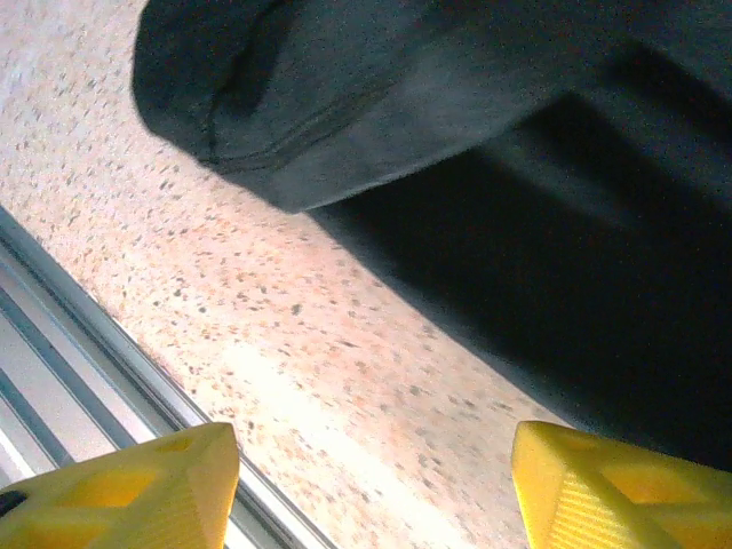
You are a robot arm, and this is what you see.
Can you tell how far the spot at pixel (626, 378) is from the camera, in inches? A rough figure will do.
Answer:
It's about 6 in away.
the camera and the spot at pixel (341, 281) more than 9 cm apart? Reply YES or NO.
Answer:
YES
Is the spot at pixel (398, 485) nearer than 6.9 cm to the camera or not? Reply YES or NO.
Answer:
NO
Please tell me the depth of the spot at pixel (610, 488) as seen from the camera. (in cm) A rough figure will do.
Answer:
The camera is 7 cm from the spot at pixel (610, 488).
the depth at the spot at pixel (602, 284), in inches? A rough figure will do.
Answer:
Looks like 6 in.
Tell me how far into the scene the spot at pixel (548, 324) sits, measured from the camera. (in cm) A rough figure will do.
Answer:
Roughly 16 cm.
